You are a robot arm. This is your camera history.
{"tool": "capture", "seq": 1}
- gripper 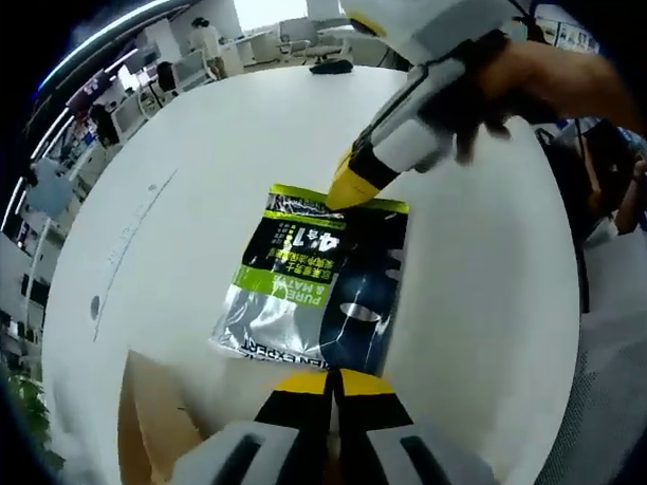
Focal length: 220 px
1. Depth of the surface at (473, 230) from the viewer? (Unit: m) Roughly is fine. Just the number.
0.17
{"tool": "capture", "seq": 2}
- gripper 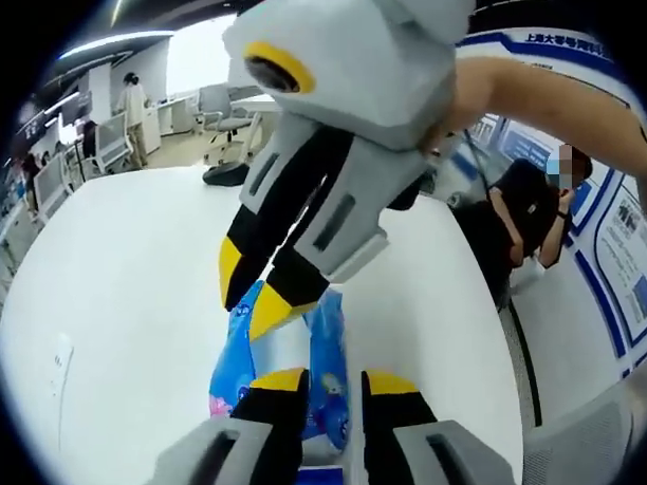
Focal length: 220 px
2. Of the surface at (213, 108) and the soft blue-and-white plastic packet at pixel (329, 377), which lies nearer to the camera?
soft blue-and-white plastic packet at pixel (329, 377)
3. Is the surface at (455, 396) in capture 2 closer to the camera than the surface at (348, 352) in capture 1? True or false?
False
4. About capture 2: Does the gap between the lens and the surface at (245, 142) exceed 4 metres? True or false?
False
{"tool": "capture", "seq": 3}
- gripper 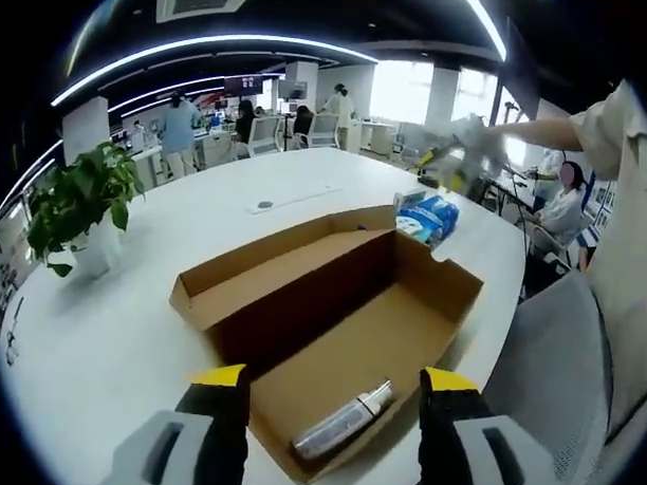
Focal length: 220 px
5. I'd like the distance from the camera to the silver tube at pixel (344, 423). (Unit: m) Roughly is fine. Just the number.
0.15
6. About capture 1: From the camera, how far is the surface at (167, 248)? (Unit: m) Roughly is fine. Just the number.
0.21
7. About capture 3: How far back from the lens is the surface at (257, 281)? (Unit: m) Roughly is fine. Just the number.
0.26
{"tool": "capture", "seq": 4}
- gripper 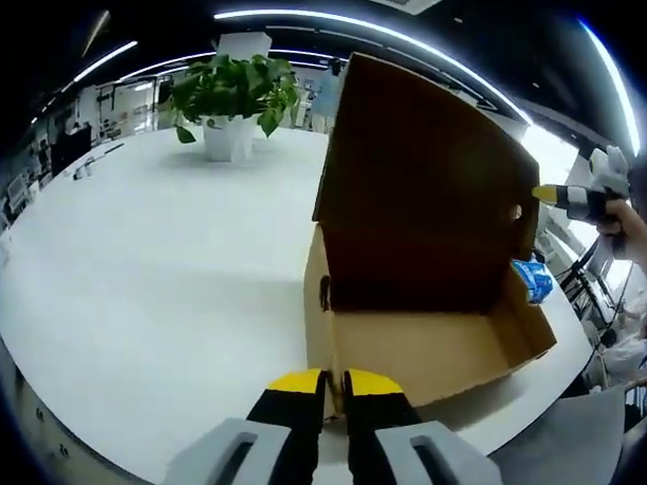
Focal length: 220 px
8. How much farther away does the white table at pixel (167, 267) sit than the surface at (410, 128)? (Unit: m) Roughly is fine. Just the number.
0.07
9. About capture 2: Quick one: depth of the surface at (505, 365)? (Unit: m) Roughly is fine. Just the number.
0.17
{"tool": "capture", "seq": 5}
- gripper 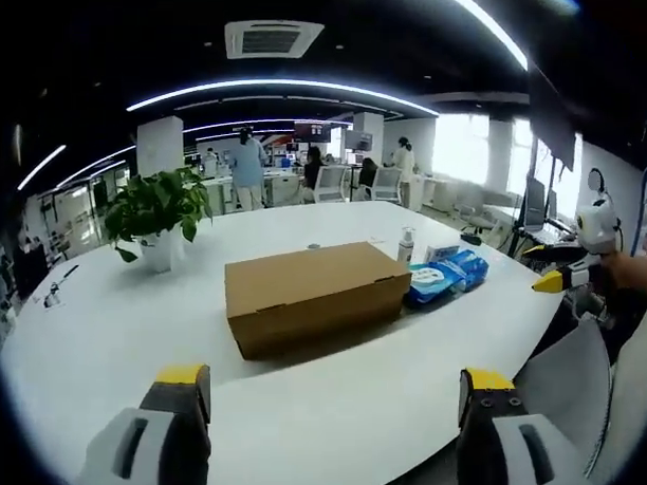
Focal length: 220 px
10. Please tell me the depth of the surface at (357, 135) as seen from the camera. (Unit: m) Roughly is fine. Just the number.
3.55
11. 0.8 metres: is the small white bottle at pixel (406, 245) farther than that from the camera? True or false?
False
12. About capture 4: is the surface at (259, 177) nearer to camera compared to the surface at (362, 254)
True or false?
False
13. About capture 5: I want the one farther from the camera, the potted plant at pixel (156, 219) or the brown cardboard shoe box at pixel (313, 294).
potted plant
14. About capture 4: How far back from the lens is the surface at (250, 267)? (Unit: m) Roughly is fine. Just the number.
0.26
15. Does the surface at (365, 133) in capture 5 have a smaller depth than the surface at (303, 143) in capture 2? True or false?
False
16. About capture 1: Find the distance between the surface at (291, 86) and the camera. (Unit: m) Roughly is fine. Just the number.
0.38
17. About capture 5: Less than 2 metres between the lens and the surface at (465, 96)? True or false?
False
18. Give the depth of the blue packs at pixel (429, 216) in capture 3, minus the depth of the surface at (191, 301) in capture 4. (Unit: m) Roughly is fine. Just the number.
0.26
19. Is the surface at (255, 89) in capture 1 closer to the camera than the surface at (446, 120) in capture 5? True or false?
True
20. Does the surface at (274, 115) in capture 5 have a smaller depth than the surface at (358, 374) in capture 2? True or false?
False
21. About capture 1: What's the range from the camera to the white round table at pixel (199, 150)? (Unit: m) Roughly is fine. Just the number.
0.30
